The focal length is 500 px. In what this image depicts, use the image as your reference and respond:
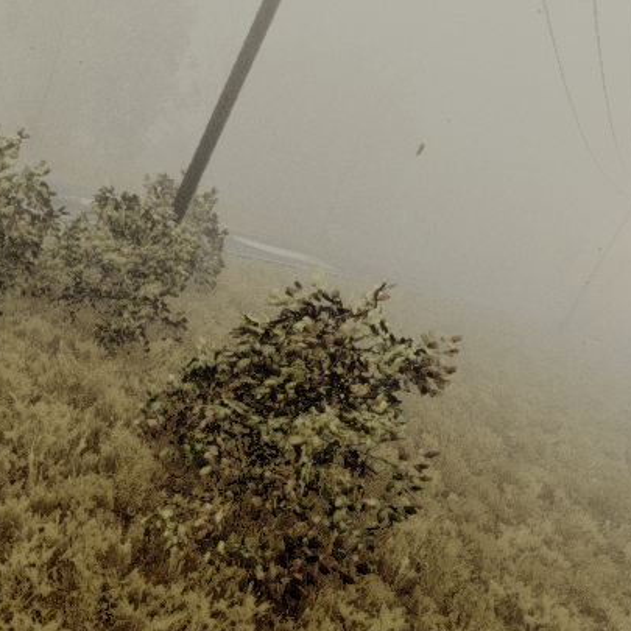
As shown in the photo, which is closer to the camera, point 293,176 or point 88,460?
point 88,460

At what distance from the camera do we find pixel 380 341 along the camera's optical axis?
521 cm

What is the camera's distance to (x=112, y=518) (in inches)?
175

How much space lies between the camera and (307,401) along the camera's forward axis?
14.4 ft

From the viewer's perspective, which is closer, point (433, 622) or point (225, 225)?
point (433, 622)

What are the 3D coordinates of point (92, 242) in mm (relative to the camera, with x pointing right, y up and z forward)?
(-3314, 1078, 7108)

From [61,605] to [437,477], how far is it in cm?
554

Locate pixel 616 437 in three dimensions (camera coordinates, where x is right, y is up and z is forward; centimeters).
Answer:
(848, -351, 1508)

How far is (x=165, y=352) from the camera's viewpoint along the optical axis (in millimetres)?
8153

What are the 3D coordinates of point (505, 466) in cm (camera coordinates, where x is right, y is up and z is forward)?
(332, -270, 915)

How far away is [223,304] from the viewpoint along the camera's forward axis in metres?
11.9

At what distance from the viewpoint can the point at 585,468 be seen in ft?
37.1

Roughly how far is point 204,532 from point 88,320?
186 inches

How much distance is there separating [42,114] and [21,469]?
25.5m

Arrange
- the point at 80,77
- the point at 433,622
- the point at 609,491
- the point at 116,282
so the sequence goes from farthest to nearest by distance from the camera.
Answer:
the point at 80,77 > the point at 609,491 > the point at 116,282 > the point at 433,622

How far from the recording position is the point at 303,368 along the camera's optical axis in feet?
14.5

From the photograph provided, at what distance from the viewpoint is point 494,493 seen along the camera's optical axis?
26.5ft

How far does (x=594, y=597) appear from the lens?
654 cm

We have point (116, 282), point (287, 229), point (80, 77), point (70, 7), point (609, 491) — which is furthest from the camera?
point (287, 229)

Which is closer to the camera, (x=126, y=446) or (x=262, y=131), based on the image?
(x=126, y=446)
